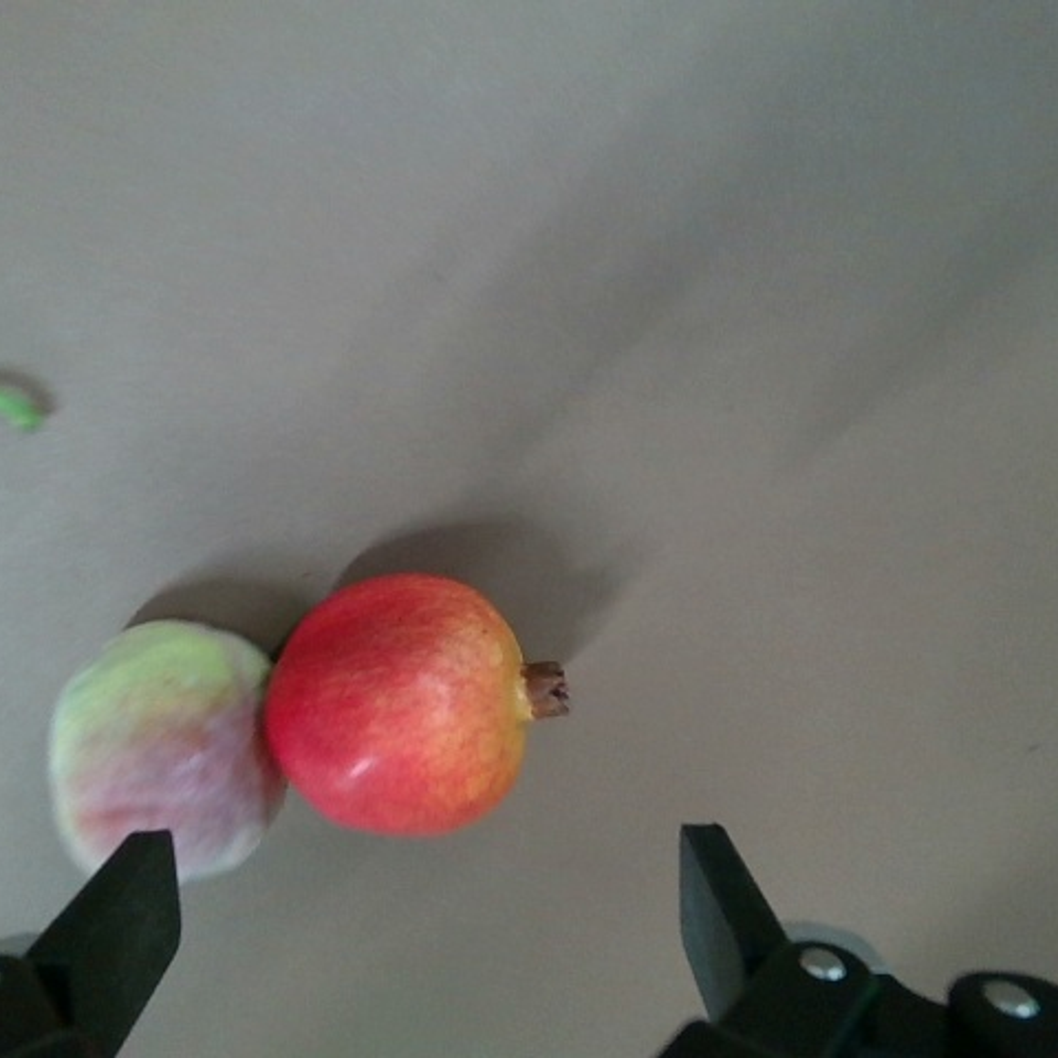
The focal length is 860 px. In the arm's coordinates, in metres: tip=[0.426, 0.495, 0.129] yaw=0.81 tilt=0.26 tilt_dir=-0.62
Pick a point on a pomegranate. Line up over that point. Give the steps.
Pomegranate: at (400, 699)
Spot straight below the gripper: (431, 685)
Offset right in the picture ≈ -0.009 m
Offset up in the picture ≈ -0.003 m
Picture right, in the arm's axes = (cos(yaw), sin(yaw)) = (cos(0.81), sin(0.81)) = (0.689, 0.724)
Picture up, in the arm's axes = (-sin(yaw), cos(yaw)) = (-0.724, 0.689)
Move = offset right × picture right + offset up × picture up = -0.009 × (0.689, 0.724) + (-0.003) × (-0.724, 0.689) = (-0.004, -0.009) m
New position = tip + move = (0.426, 0.495) + (-0.004, -0.009) = (0.422, 0.486) m
Distance to move = √((-0.004)² + (-0.009)²) = 0.010 m
Lined up already (within 0.02 m)? 0.010 < 0.02, so yes
